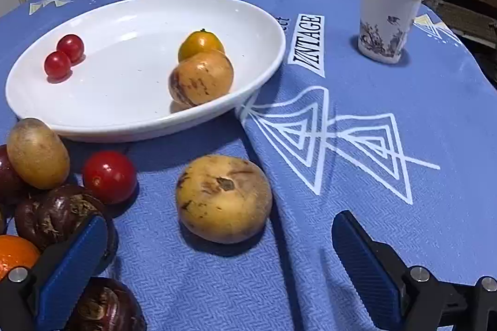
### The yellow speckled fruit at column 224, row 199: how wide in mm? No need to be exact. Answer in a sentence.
The span of the yellow speckled fruit at column 224, row 199 from edge to edge is 45 millimeters.

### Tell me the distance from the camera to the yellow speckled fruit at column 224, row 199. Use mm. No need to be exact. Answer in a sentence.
The yellow speckled fruit at column 224, row 199 sits 122 millimeters from the camera.

